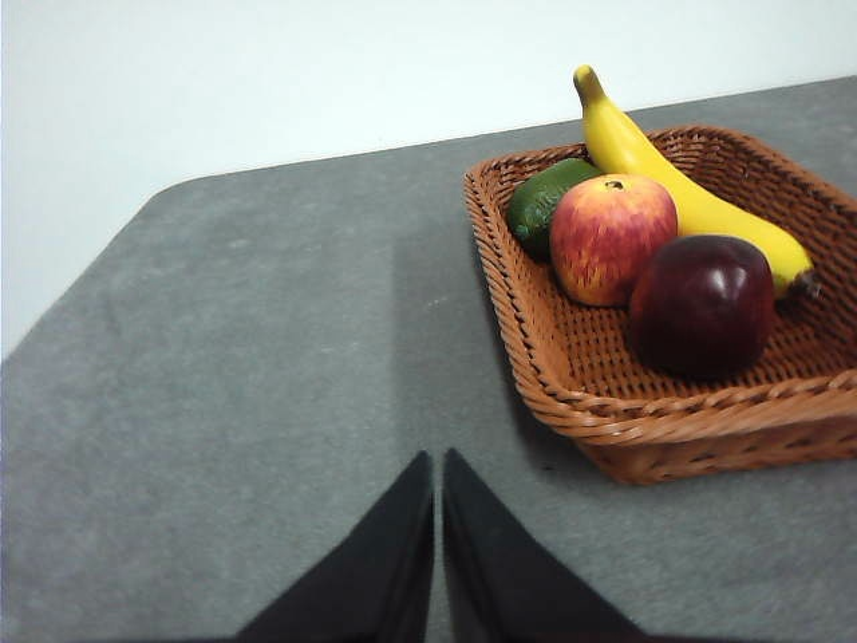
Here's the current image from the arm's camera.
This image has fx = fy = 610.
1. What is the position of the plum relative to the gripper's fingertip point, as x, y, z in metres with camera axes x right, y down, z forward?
0.115, -0.038, 0.148
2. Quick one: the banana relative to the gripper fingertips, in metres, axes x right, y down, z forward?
0.147, -0.111, 0.246
